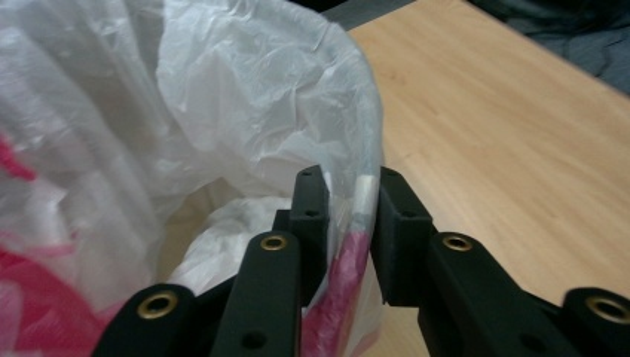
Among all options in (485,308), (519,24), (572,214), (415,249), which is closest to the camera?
(485,308)

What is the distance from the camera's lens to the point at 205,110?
18.4cm

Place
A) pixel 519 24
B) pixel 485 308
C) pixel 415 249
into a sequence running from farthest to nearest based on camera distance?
pixel 519 24
pixel 415 249
pixel 485 308

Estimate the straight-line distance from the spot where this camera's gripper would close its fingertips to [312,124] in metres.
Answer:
0.04

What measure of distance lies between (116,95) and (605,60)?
165.0cm

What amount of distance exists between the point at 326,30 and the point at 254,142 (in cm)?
7.8

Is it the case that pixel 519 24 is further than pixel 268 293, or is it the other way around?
pixel 519 24

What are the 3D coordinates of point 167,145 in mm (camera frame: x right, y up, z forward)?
(-96, 21, 209)

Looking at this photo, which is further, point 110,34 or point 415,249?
point 110,34

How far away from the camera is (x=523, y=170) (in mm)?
360

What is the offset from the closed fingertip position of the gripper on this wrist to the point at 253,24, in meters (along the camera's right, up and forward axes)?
(-0.037, 0.076, 0.033)

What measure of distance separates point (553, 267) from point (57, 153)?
393 millimetres

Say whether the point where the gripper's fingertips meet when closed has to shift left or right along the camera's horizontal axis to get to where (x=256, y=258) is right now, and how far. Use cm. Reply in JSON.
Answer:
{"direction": "left", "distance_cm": 2.1}

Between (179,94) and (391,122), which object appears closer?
(179,94)

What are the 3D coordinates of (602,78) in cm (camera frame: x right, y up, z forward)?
(105.6, 36.7, 117.8)

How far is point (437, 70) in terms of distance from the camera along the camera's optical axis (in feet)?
1.53

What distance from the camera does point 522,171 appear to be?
1.179 feet

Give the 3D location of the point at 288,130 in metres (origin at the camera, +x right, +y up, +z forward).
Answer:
(-0.013, 0.024, 0.163)

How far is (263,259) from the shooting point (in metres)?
0.07

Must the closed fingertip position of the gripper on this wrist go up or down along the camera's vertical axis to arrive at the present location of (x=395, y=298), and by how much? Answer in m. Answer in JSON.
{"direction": "down", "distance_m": 0.023}

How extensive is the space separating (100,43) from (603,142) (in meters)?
0.48

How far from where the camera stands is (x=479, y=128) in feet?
1.31

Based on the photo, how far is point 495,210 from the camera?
340 mm

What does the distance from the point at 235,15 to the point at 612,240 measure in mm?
383

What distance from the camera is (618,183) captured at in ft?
1.10

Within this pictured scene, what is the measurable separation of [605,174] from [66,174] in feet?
1.55

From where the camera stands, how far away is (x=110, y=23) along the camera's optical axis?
0.17m
